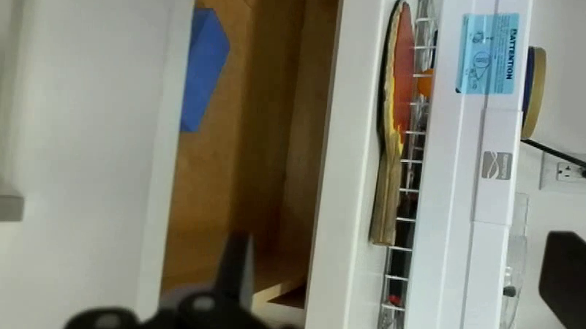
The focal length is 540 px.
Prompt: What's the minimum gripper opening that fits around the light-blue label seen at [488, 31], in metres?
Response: 0.063

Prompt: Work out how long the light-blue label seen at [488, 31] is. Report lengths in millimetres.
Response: 93

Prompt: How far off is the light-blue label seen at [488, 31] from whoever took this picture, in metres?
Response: 0.619

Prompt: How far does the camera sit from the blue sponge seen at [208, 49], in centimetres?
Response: 47.7

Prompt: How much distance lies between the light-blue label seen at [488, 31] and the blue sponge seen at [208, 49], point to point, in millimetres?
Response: 337

